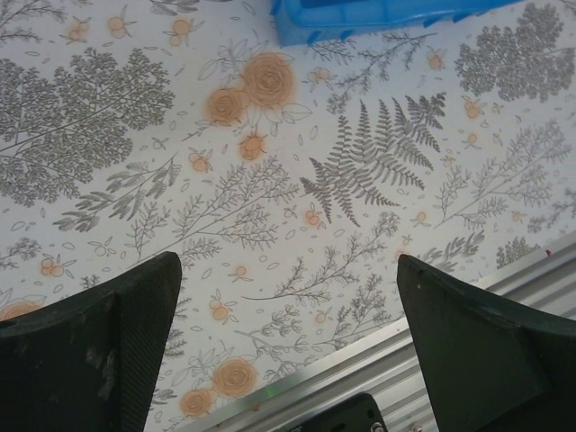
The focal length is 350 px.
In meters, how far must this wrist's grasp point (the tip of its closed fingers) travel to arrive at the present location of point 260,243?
0.164

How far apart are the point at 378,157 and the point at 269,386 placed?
23.8 centimetres

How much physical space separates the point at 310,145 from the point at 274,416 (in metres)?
0.260

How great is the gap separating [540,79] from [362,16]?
0.767 ft

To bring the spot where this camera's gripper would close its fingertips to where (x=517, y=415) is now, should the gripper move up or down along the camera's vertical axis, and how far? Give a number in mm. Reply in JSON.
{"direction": "down", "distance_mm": 25}

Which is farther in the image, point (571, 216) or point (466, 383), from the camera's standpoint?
point (571, 216)

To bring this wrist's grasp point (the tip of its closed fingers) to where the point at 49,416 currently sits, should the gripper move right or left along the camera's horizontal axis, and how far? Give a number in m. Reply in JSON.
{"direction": "left", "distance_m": 0.047}

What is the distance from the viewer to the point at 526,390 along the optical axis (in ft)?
0.240

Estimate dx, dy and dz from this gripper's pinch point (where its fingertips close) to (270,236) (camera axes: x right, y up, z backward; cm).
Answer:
(-1.3, 0.2, -16.3)

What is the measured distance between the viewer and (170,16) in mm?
271

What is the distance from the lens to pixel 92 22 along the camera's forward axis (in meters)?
0.261

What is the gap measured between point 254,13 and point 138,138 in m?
0.137

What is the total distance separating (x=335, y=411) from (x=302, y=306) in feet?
0.383

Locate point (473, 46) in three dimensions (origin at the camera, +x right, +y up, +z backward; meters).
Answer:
(0.174, 0.157, -0.321)

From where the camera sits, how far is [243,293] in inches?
12.42

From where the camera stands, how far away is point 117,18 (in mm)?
264

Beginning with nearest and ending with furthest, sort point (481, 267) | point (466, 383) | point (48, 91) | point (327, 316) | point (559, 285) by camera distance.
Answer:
point (466, 383) < point (48, 91) < point (327, 316) < point (481, 267) < point (559, 285)

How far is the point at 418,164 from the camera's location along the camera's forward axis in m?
0.328

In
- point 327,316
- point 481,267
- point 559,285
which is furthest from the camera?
point 559,285

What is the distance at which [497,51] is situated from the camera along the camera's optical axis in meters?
0.326

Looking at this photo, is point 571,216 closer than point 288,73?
No

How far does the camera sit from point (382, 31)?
30.0 centimetres

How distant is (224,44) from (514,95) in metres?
0.276

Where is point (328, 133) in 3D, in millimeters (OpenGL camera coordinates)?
(38, 73, -308)

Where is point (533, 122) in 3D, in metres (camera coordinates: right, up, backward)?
(0.246, 0.093, -0.344)

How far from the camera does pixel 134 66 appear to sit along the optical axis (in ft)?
0.890

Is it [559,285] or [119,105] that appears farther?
[559,285]
